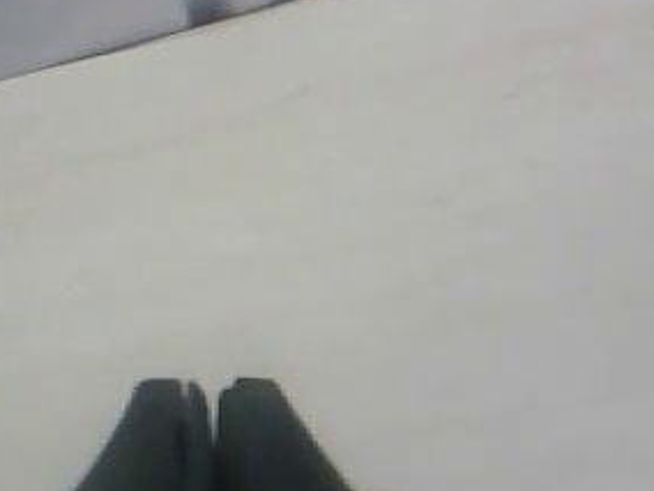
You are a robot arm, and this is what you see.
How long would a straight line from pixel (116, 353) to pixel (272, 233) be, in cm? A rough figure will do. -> 9
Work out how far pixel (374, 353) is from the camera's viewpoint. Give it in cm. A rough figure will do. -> 41
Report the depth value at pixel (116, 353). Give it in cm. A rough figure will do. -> 44
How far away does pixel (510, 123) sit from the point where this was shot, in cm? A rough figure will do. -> 51
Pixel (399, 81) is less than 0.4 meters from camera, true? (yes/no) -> No.
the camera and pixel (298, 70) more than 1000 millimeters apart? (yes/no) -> No.
